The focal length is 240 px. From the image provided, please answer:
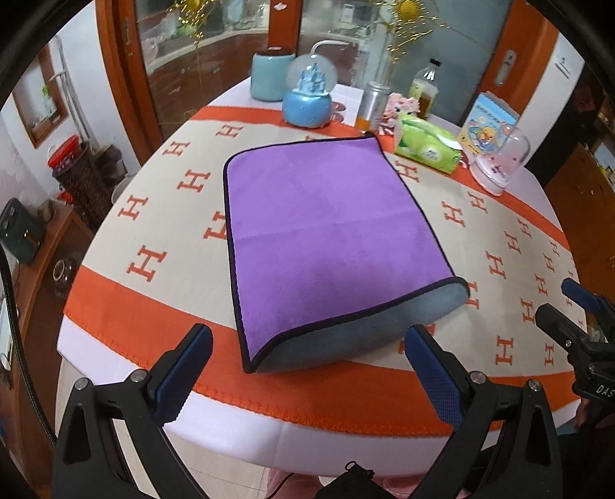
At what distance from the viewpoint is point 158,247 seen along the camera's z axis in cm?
26.8

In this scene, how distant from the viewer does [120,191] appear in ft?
3.46

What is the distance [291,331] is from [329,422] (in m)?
0.11

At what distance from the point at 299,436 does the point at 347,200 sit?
303mm

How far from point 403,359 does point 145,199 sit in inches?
16.75

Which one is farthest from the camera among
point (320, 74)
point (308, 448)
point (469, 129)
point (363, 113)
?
point (469, 129)

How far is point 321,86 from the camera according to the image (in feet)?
1.18

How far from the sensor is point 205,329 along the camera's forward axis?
0.339 ft

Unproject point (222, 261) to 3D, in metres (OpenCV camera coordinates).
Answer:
(-0.099, 0.002, 0.269)

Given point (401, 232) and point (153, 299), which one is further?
point (401, 232)

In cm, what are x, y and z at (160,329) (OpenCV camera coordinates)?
(-16.3, 7.7, 22.1)

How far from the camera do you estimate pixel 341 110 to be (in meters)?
0.49

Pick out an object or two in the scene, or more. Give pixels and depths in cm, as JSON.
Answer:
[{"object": "green tissue pack", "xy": [426, 146], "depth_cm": 37.1}, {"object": "bottle", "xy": [423, 92], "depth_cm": 43.8}, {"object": "purple towel", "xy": [326, 234], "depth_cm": 29.6}, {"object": "can", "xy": [371, 104], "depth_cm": 37.7}, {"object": "pink domed toy", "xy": [499, 164], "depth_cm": 37.5}, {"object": "table", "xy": [499, 237], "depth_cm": 34.9}]

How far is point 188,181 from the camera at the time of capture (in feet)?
1.07

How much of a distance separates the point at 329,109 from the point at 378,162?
0.15 m

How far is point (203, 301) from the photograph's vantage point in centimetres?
24.3

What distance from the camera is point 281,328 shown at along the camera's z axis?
0.772 ft

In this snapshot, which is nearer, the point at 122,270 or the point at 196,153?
the point at 122,270
